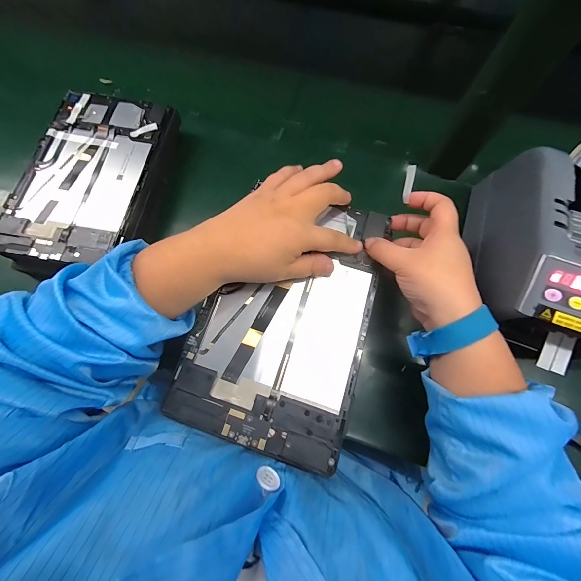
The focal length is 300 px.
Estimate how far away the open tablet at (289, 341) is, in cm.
27.4
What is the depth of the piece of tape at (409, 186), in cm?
29.0
